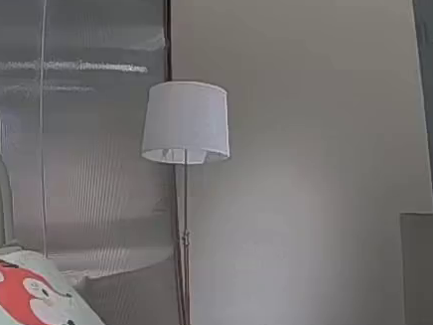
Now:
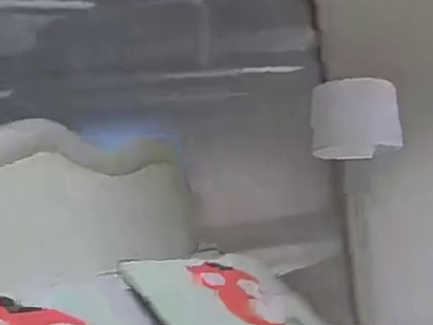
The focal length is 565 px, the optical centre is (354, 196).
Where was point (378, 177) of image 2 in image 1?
[212, 185]
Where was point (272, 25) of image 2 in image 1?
[123, 21]
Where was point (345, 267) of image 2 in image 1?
[174, 274]
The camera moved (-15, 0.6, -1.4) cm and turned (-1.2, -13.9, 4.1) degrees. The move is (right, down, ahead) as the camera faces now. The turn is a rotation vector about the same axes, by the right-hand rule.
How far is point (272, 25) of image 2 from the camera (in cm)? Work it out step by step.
In image 1: (123, 21)
Lens distortion: too large to triangulate
Estimated depth ≈ 264.7 cm
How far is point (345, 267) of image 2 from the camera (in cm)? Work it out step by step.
In image 1: (174, 274)
Lens distortion: too large to triangulate
Estimated depth ≈ 293.4 cm
